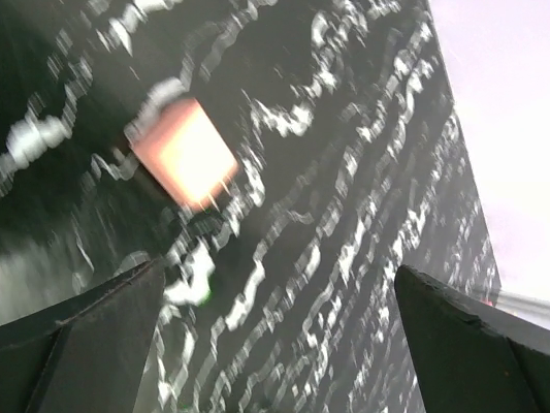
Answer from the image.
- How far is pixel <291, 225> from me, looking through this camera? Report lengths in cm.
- 33.5 cm
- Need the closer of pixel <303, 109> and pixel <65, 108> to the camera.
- Pixel <65, 108>
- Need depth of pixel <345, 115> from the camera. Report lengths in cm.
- 37.2 cm
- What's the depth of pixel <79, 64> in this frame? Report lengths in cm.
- 19.8 cm
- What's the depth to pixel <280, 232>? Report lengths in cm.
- 32.5 cm
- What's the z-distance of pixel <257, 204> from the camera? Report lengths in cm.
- 30.2 cm
